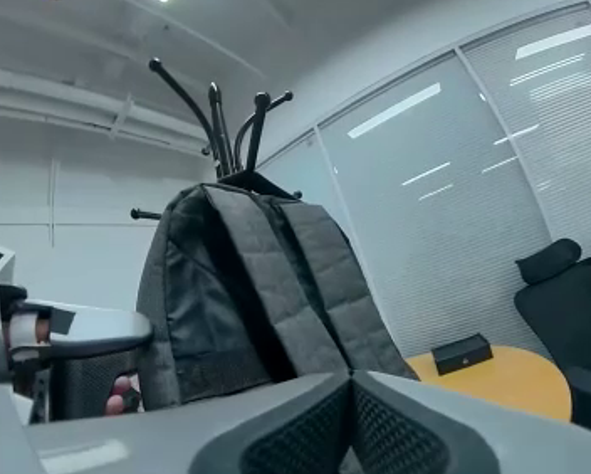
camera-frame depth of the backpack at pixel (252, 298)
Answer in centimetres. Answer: 23.0
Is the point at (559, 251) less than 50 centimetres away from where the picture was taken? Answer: No.
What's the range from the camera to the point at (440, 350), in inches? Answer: 35.8
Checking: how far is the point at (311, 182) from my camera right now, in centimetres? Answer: 175.0
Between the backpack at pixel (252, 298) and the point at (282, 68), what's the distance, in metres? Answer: 2.198
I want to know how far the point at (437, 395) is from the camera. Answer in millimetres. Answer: 71
